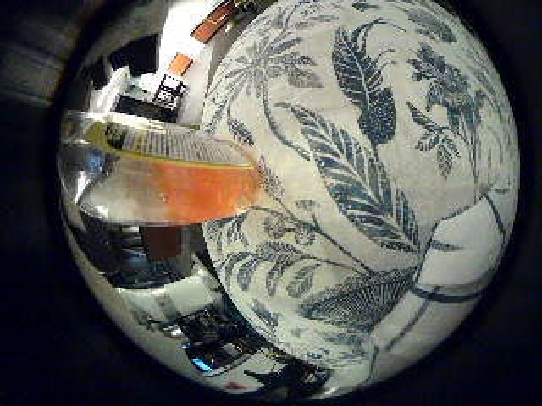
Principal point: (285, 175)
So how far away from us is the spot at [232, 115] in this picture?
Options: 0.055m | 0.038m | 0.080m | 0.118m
0.118m
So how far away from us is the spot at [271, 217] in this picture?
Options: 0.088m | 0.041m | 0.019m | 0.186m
0.088m
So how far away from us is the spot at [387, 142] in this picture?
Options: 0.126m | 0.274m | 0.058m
0.058m
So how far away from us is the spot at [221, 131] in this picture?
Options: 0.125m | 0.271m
0.125m
